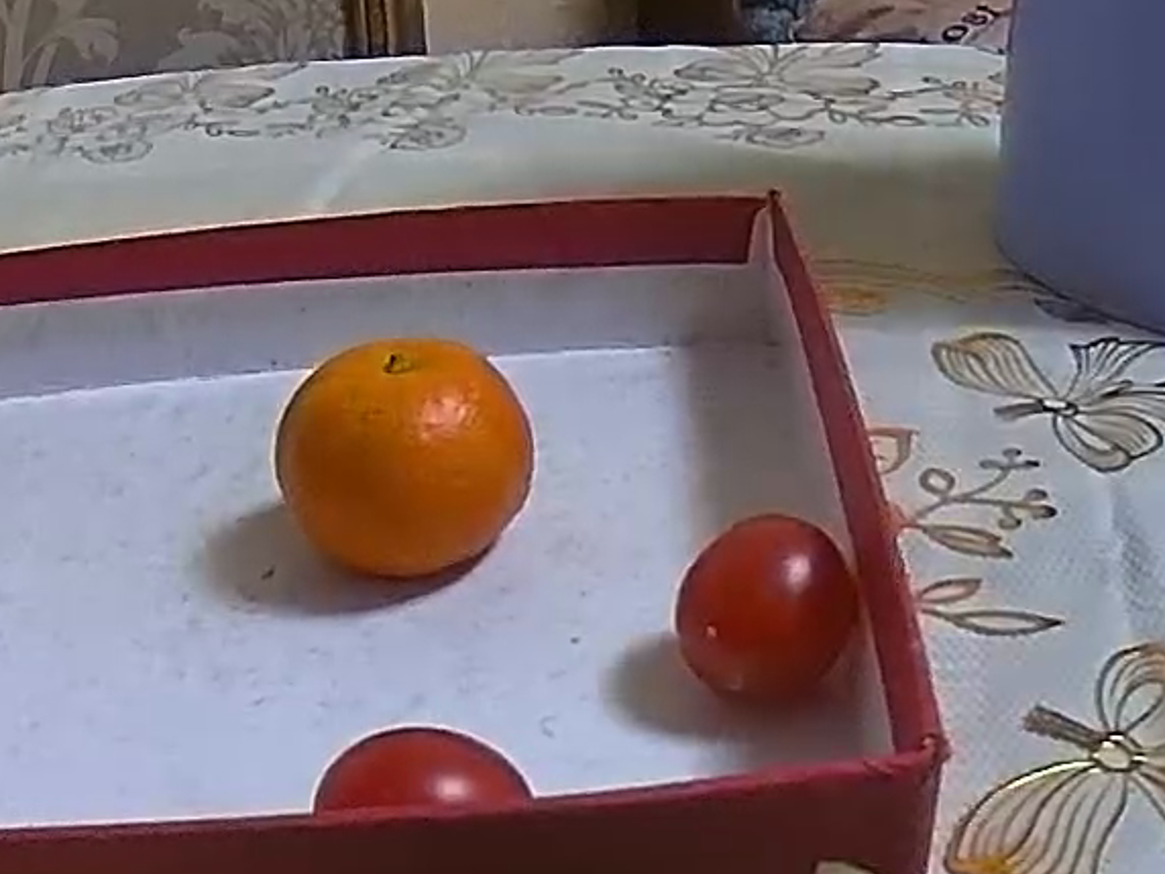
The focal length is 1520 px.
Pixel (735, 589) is 0.019 metres above the table.
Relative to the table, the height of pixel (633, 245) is 0.026 metres.
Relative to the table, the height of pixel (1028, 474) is 0.000 metres.
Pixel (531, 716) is 0.000 metres above the table.
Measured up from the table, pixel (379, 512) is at 0.019 metres.
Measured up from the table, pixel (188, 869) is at 0.026 metres.
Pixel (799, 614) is 0.018 metres above the table.
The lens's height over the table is 0.137 metres.
